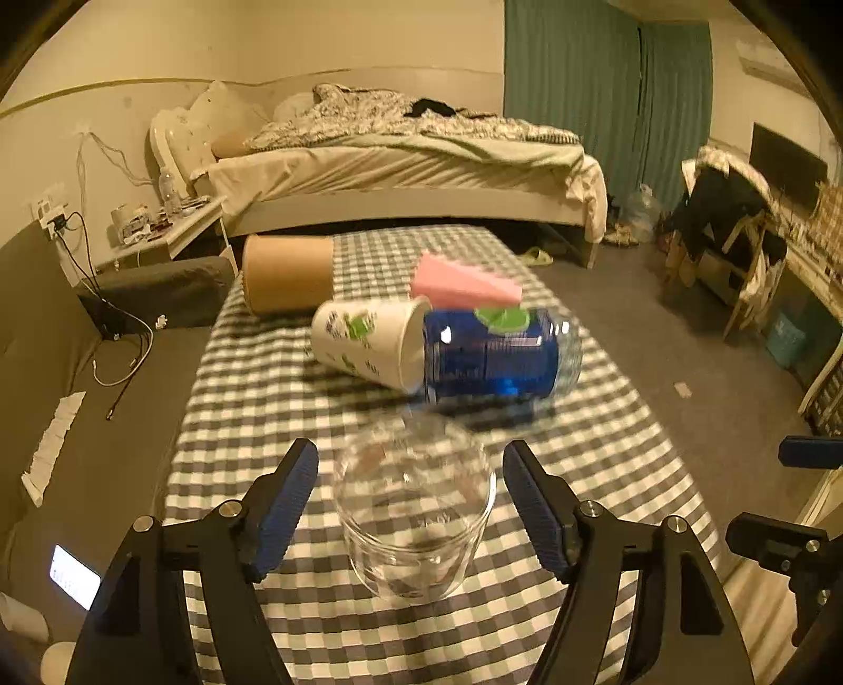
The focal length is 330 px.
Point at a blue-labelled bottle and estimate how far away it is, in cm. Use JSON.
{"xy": [495, 353], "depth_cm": 20.0}
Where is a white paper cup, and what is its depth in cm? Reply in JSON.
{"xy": [364, 343], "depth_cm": 21.9}
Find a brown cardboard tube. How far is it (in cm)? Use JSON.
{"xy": [287, 274], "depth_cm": 27.9}
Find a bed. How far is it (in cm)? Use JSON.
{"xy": [400, 157], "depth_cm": 114.3}
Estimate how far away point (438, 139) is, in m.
1.124
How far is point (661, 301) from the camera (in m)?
1.348
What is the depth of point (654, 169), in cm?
218.5
